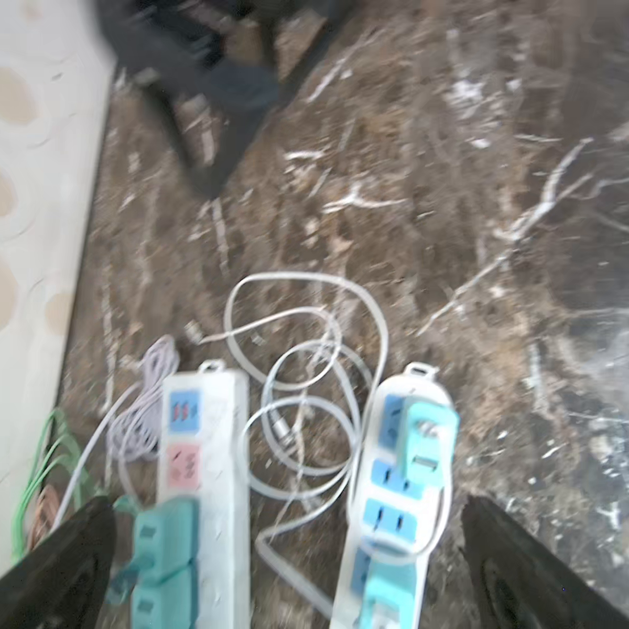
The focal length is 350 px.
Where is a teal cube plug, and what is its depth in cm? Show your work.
Pixel: (164, 525)
Opposite edges: (133, 538), (197, 541)
Apparent size = √((197 − 133)² + (541 − 538)²) = 64 px
True size ≈ 4.7 cm
Distance = focal length × true size / apparent size = 350 × 4.7 / 64 = 25.7 cm
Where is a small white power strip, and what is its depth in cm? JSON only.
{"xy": [206, 396], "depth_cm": 30.6}
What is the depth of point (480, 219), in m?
0.27
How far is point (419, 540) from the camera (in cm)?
22.3
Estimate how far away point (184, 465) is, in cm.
30.2
